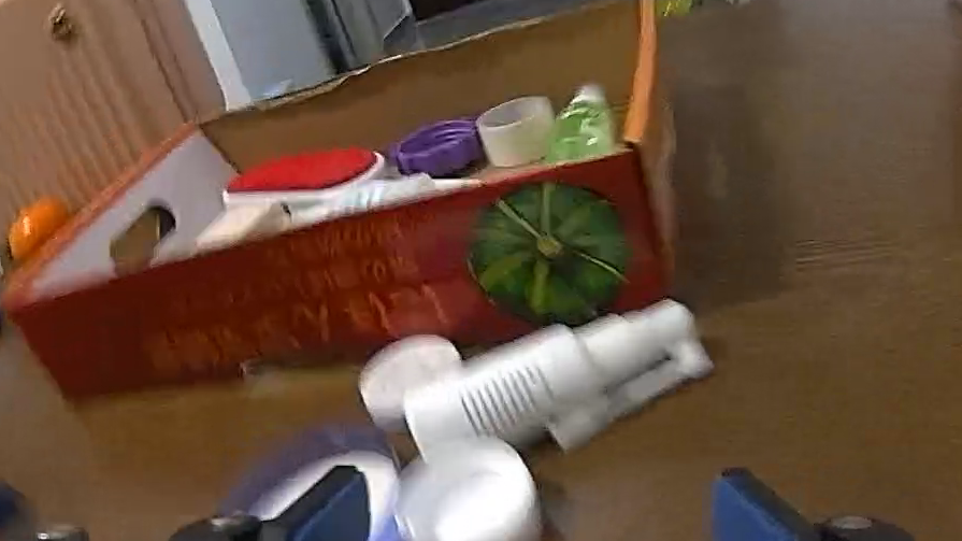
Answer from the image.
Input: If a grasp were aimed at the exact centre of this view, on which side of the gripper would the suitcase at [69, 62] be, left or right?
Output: left
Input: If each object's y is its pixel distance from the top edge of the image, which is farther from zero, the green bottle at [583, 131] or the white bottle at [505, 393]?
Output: the white bottle
